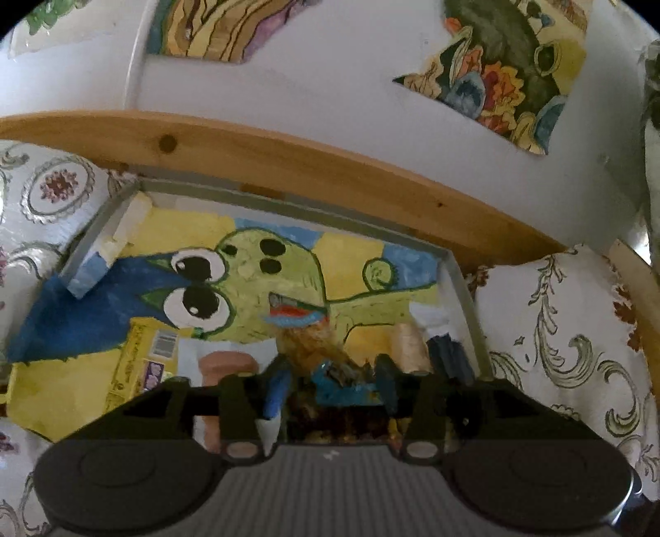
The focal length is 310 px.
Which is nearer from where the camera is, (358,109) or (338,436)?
(338,436)

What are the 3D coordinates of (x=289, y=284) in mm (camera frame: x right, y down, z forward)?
(-39, -2, 268)

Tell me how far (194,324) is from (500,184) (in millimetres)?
404

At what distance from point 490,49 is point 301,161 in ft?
0.907

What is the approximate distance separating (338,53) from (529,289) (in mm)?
319

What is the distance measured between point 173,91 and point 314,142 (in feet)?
0.620

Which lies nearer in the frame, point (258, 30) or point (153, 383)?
point (153, 383)

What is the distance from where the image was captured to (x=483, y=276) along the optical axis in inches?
12.08

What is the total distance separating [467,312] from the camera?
281 millimetres

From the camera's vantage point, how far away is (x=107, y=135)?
0.222 m

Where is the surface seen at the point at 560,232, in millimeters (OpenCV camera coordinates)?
(386, -93, 408)

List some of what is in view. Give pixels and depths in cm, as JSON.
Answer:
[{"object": "grey-rimmed tray", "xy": [465, 297], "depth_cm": 28.9}, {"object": "yellow packet", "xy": [140, 363], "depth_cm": 17.0}, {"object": "beige wrapped snack", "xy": [406, 347], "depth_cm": 22.7}, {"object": "wooden ledge", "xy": [330, 165], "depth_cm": 27.4}]

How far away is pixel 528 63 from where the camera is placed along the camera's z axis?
25.0 centimetres

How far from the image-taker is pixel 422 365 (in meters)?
0.217

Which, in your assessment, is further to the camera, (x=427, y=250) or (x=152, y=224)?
(x=427, y=250)

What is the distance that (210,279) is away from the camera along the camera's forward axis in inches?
9.70

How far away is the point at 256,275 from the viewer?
264 mm

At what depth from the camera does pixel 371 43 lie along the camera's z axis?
253 millimetres
